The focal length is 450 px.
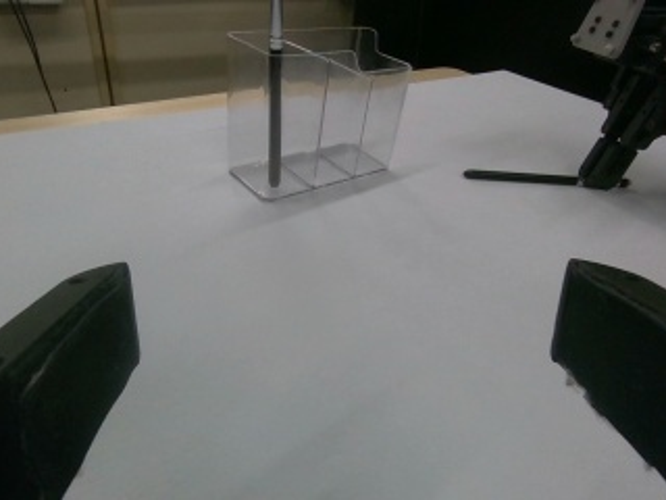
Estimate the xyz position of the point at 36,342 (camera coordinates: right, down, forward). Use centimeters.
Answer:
(-4.2, 1.3, 6.0)

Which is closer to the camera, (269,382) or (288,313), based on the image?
(269,382)

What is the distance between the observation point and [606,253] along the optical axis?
12.91 inches

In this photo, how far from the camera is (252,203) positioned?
0.32 m

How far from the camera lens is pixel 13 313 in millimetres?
208

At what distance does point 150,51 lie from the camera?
4.592 feet

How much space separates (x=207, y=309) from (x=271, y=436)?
0.08m

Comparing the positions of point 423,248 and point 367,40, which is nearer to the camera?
point 423,248

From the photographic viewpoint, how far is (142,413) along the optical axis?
17.8cm

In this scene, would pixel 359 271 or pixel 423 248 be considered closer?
pixel 359 271

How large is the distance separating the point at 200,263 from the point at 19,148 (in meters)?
0.21

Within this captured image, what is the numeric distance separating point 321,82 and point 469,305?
165 millimetres

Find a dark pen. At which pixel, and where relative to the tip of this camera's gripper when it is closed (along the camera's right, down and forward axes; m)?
(275, 107), offset (-0.037, -0.097, 0.167)

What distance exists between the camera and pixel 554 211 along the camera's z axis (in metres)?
0.37

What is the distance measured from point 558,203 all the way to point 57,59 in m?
1.39

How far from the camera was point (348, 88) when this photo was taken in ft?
1.01

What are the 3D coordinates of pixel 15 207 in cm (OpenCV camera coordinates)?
(-20.7, -2.8, 27.8)

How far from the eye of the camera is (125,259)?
0.25 meters
